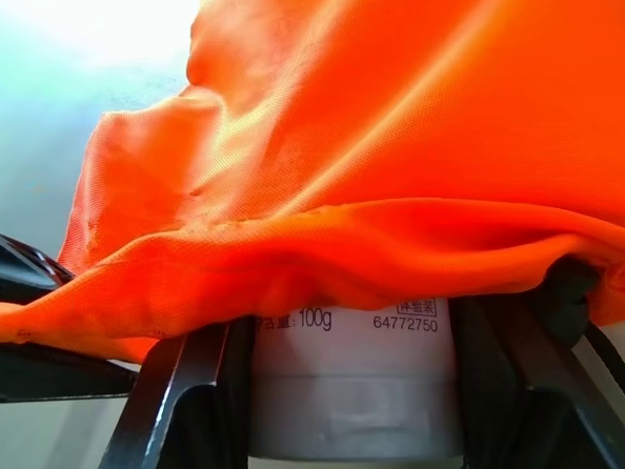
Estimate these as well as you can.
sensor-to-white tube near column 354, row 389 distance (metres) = 0.07
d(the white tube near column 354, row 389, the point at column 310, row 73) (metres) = 0.06
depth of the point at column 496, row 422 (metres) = 0.06
